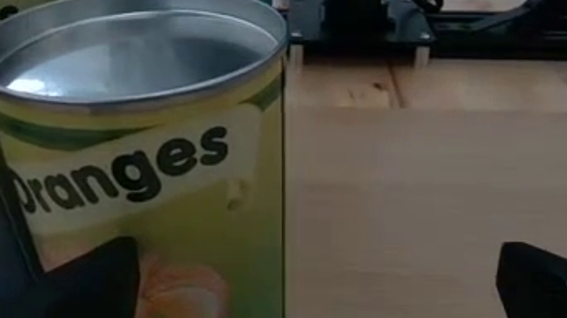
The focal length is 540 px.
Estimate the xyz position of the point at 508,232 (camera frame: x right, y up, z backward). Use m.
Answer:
(0.090, -0.030, -0.215)

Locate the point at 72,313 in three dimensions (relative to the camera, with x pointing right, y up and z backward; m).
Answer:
(-0.031, -0.022, -0.077)

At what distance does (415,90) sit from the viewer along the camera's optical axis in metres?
0.43

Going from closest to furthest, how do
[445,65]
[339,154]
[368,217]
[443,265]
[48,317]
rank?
[48,317] → [443,265] → [368,217] → [339,154] → [445,65]

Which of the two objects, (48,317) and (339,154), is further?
(339,154)

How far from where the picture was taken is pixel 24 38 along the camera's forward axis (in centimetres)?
12.9

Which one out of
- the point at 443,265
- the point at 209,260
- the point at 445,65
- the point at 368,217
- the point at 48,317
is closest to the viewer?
the point at 48,317

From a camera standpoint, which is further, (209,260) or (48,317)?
(209,260)

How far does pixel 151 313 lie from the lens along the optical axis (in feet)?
0.44

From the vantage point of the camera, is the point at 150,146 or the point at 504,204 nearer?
the point at 150,146

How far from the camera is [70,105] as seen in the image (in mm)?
104

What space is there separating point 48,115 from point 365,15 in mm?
399

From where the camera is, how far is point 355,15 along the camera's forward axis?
469 millimetres

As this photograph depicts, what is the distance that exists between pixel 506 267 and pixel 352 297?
88mm

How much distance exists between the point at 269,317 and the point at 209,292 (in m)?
0.03

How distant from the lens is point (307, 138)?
10.88 inches

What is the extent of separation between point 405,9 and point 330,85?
13.6cm

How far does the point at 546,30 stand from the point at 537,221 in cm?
31.7

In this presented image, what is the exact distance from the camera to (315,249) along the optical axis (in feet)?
0.68

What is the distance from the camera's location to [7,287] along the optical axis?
0.494 feet

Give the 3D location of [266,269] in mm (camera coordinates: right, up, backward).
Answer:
(-5, -30, -146)

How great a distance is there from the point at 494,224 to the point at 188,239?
14.4cm

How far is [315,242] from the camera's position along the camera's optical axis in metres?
0.21
